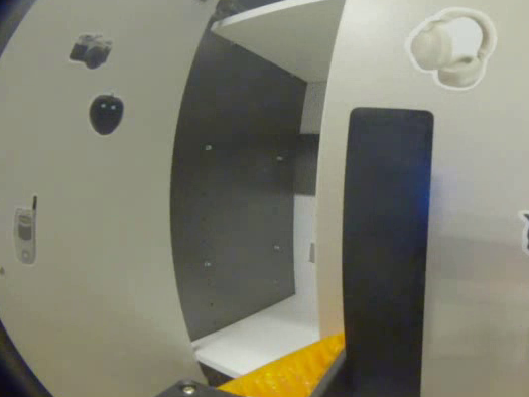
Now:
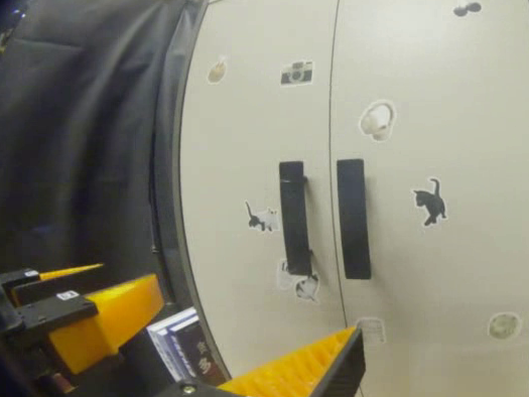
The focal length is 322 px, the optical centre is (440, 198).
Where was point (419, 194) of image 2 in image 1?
[525, 218]
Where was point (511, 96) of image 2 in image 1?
out of view
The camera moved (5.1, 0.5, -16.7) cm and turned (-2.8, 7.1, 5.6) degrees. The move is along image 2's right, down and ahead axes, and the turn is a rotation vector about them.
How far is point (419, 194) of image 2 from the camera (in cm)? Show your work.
In image 1: (525, 218)
Lens distortion: small
With the camera's turn undone = (525, 218) rotated by (2.8, -7.1, -5.6) degrees = (484, 196)
Disparity in x = 484 - 419 = 65 px
Pixels from centre = 484 - 440 = 44 px
Depth = (focal length × move right - pixels from centre × move ahead) / disparity = (322 × 5.1 - 44 × (-16.7)) / 65 = (1642.2 - (-734.8)) / 65 = 2377 / 65 = 36.6 cm
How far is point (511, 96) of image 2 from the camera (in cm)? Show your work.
In image 1: out of view, so can't triangulate
Depth by eye ≈ 34.3 cm
